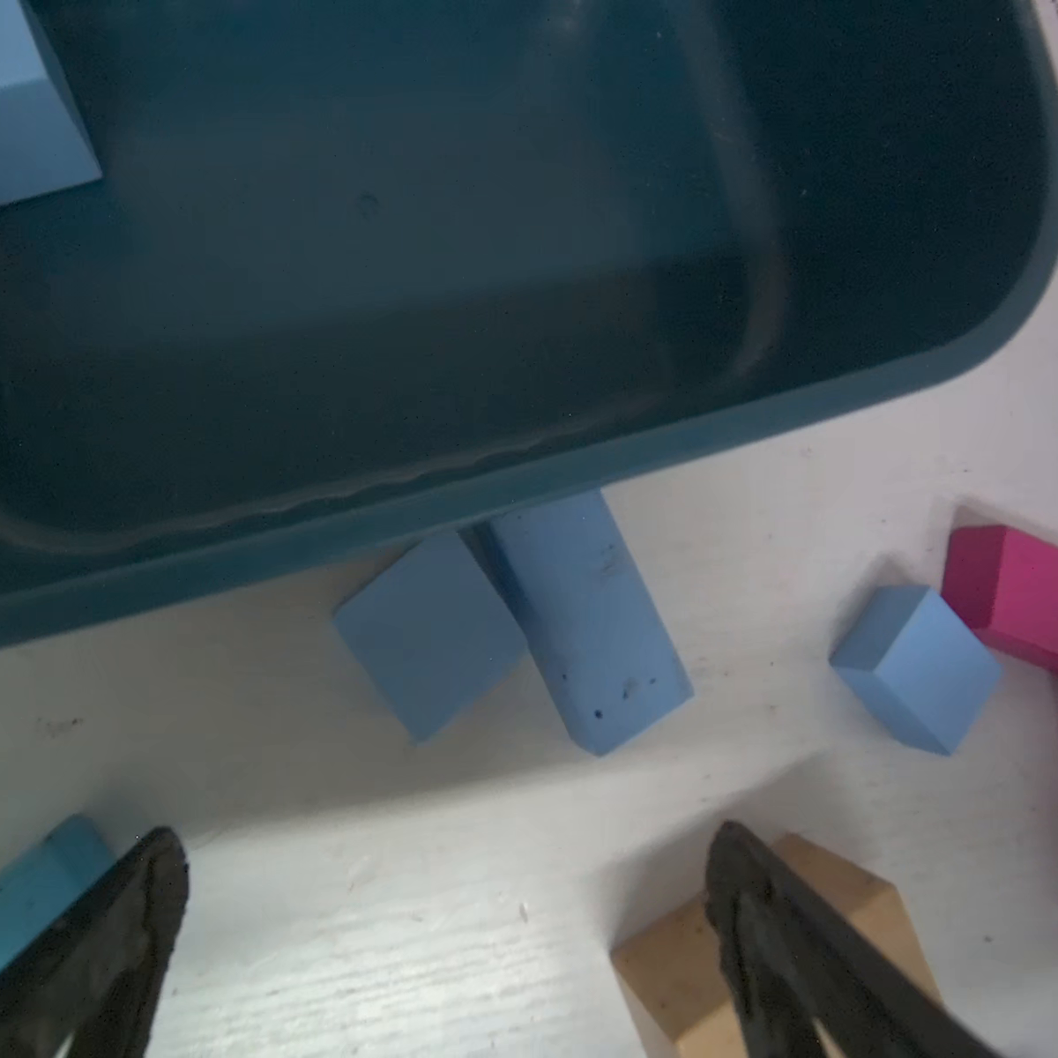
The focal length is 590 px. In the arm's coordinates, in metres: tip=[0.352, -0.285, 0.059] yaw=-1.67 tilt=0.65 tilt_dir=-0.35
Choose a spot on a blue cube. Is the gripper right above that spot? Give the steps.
Blue cube: pixel (427, 626)
Where the gripper would land: (414, 780)
Offset right in the picture ≈ 0.000 m
Offset up in the picture ≈ 0.034 m
Picture right, in the arm's axes = (cos(yaw), sin(yaw)) = (cos(-1.67), sin(-1.67)) = (-0.099, -0.995)
Picture up, in the arm's axes = (-sin(yaw), cos(yaw)) = (0.995, -0.099)
Move = offset right × picture right + offset up × picture up = 0.000 × (-0.099, -0.995) + 0.034 × (0.995, -0.099) = (0.034, -0.003) m
Goal = tip + move = (0.352, -0.285) + (0.034, -0.003) = (0.386, -0.288) m
Distance to move = √(0.034² + (-0.003)²) = 0.034 m
Lined up (within 0.02 m)? 0.034 ≥ 0.02, so no
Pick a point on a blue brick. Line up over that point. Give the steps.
Blue brick: pixel (574, 589)
Where the gripper would land: (414, 780)
Offset right in the picture ≈ 0.035 m
Offset up in the picture ≈ 0.041 m
Picture right, in the arm's axes = (cos(yaw), sin(yaw)) = (cos(-1.67), sin(-1.67)) = (-0.099, -0.995)
Picture up, in the arm's axes = (-sin(yaw), cos(yaw)) = (0.995, -0.099)
Move = offset right × picture right + offset up × picture up = 0.035 × (-0.099, -0.995) + 0.041 × (0.995, -0.099) = (0.037, -0.039) m
Goal = tip + move = (0.352, -0.285) + (0.037, -0.039) = (0.389, -0.324) m
Distance to move = √(0.037² + (-0.039)²) = 0.054 m
Already lined up (within 0.02 m)? 0.054 ≥ 0.02, so no
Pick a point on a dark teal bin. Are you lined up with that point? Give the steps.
Dark teal bin: pixel (462, 258)
Where the gripper would land: (414, 780)
Offset right in the picture ≈ 0.012 m
Offset up in the picture ≈ 0.122 m
Picture right, in the arm's axes = (cos(yaw), sin(yaw)) = (cos(-1.67), sin(-1.67)) = (-0.099, -0.995)
Picture up, in the arm's axes = (-sin(yaw), cos(yaw)) = (0.995, -0.099)
Move = offset right × picture right + offset up × picture up = 0.012 × (-0.099, -0.995) + 0.122 × (0.995, -0.099) = (0.120, -0.024) m
Goal = tip + move = (0.352, -0.285) + (0.120, -0.024) = (0.472, -0.309) m
Distance to move = √(0.120² + (-0.024)²) = 0.122 m
Lined up (within 0.02 m)? 0.122 ≥ 0.02, so no
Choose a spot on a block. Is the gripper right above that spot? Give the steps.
Block: pixel (1044, 604)
Where the gripper would land: (414, 780)
Offset right in the picture ≈ 0.172 m
Offset up in the picture ≈ 0.037 m
Picture right, in the arm's axes = (cos(yaw), sin(yaw)) = (cos(-1.67), sin(-1.67)) = (-0.099, -0.995)
Picture up, in the arm's axes = (-sin(yaw), cos(yaw)) = (0.995, -0.099)
Move = offset right × picture right + offset up × picture up = 0.172 × (-0.099, -0.995) + 0.037 × (0.995, -0.099) = (0.020, -0.175) m
Goal = tip + move = (0.352, -0.285) + (0.020, -0.175) = (0.372, -0.460) m
Distance to move = √(0.020² + (-0.175)²) = 0.176 m
Lined up (within 0.02 m)? 0.176 ≥ 0.02, so no
